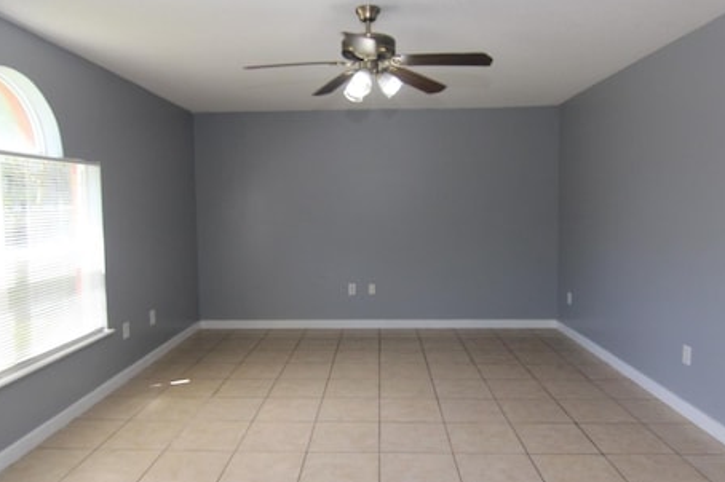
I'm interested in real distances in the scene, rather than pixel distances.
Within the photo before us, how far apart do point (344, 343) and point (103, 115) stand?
286 cm

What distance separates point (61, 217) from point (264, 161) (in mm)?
2403

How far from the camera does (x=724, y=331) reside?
2757mm

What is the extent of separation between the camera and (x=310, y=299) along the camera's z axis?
5.34 meters

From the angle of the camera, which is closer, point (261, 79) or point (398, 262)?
point (261, 79)

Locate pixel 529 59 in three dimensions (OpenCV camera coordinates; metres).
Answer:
(1.16, -1.27, 3.44)

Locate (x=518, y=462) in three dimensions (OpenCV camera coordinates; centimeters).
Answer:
(81, 116, 262)

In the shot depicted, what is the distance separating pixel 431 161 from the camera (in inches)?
204

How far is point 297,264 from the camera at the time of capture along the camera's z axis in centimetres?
530

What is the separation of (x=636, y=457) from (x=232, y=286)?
13.0ft

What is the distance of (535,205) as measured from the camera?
17.1 feet

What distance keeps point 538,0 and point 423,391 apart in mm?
2589

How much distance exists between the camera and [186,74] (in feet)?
11.9

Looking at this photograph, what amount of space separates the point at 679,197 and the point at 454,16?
184cm

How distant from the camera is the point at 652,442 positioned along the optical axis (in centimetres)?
281

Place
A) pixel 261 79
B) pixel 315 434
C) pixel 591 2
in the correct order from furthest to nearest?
pixel 261 79 > pixel 315 434 > pixel 591 2

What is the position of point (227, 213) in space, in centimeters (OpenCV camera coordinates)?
(-147, -31, 527)

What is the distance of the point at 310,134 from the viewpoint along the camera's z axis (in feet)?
17.0

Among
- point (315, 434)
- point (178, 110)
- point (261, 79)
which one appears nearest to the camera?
point (315, 434)

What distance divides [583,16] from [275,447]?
2.90 m

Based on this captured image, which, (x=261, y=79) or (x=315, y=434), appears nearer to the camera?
(x=315, y=434)

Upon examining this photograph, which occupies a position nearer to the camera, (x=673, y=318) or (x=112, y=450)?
(x=112, y=450)

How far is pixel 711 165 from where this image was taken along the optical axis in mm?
2841
